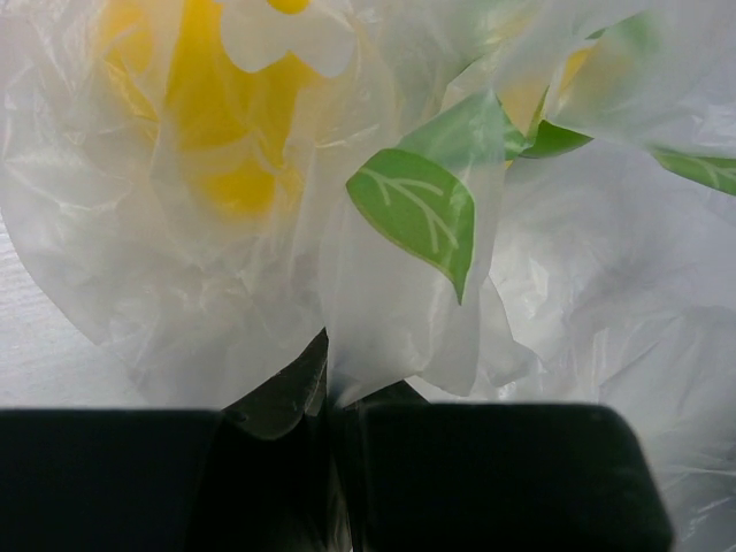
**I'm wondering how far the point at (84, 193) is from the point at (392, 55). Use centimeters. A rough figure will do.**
Around 15 centimeters

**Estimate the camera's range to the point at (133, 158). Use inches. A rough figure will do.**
Around 7 inches

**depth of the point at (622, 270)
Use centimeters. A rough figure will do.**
Around 29 centimeters

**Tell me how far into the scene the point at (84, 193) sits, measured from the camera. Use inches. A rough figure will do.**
Around 7 inches

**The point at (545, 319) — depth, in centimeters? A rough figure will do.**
Around 27 centimeters

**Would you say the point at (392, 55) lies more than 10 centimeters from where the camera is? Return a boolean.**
True

